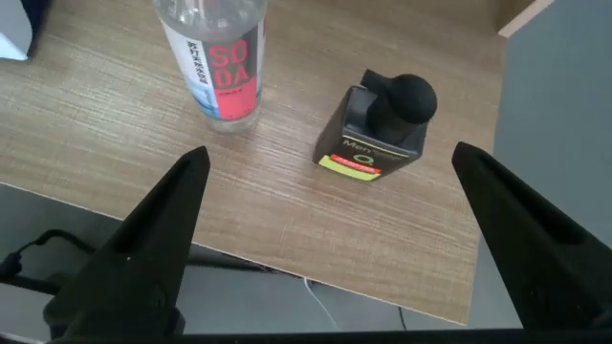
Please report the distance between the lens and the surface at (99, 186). 26.9 cm
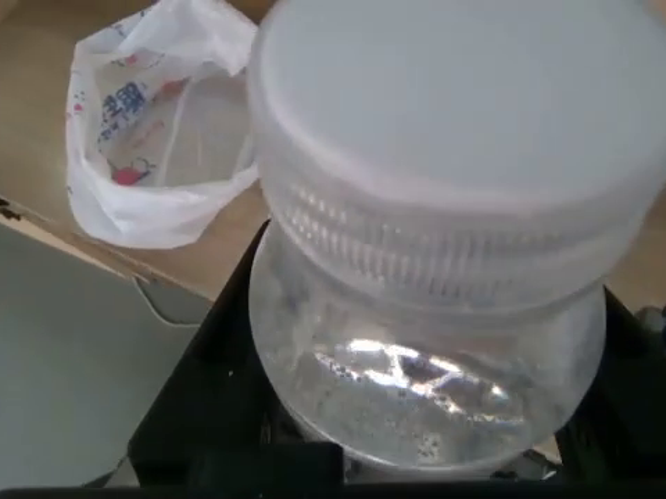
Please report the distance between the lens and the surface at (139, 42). 56.5 cm
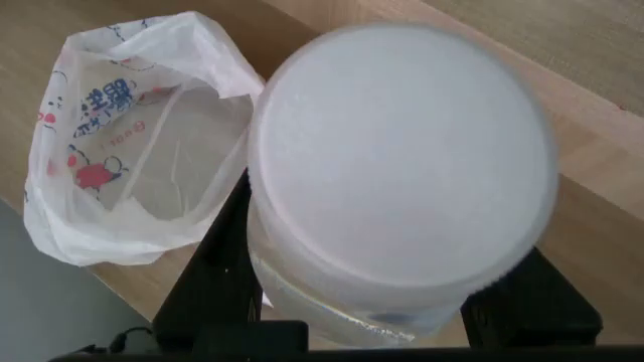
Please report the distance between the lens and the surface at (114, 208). 42.0 cm
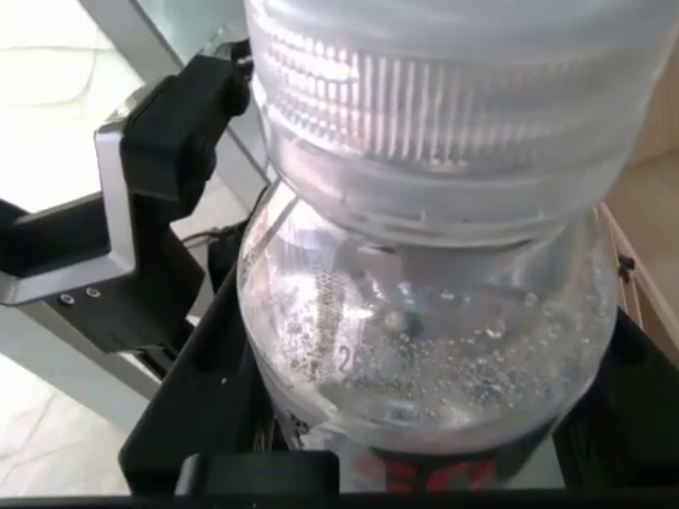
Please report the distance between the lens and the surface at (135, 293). 28.6 cm
